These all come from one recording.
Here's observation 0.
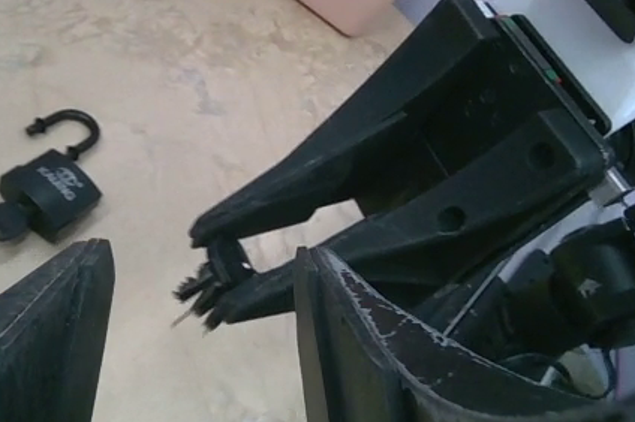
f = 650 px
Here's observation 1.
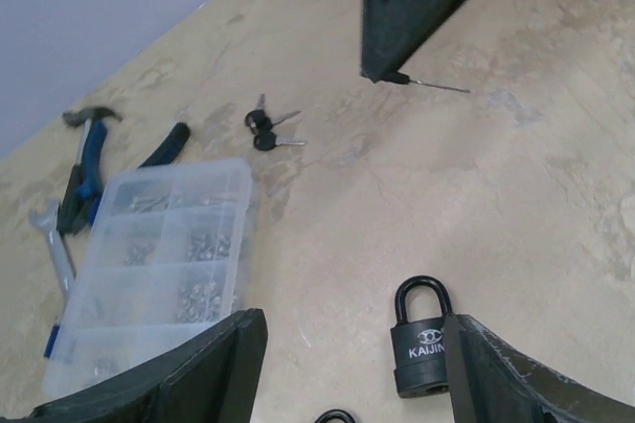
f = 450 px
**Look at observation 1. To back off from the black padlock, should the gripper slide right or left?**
left

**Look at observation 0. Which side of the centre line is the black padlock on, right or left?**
left

